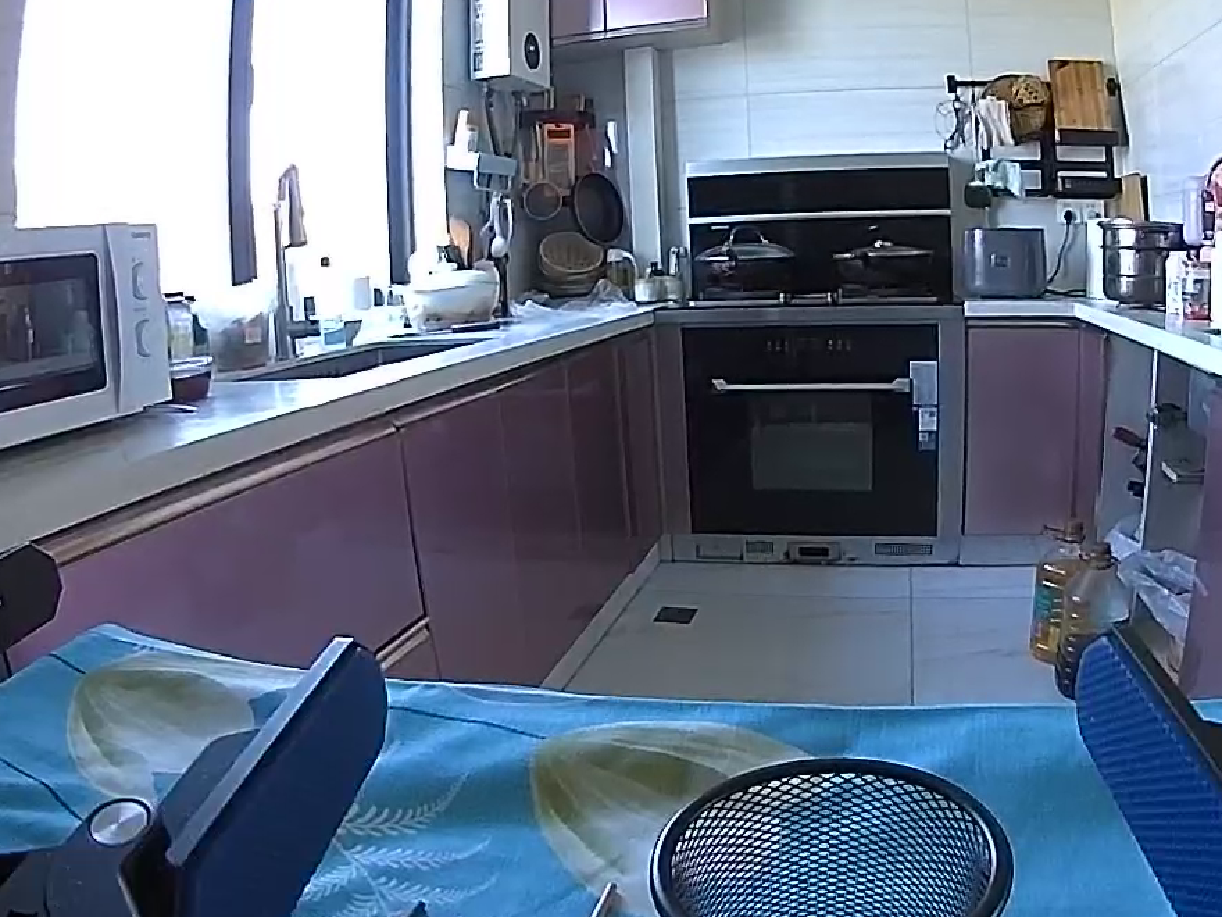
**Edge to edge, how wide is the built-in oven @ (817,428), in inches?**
Looks like 31.1 inches.

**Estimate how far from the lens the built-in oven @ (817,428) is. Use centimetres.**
It's 246.3 centimetres away.

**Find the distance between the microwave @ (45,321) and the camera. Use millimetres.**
The microwave @ (45,321) sits about 724 millimetres away.

